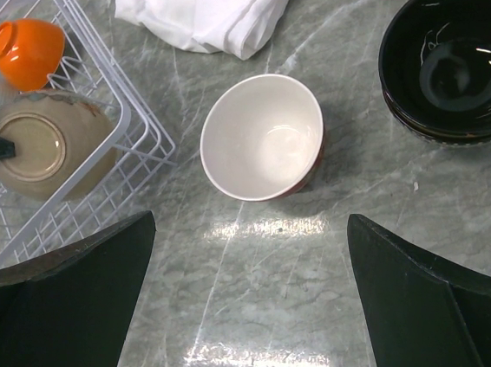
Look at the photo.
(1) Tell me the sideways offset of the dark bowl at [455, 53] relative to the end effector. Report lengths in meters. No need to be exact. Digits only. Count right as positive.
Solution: 0.15
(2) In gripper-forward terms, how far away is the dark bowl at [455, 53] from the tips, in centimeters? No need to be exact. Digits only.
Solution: 16
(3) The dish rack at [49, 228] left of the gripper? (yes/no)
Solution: yes
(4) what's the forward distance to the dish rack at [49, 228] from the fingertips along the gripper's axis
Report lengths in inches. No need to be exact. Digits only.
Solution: 7
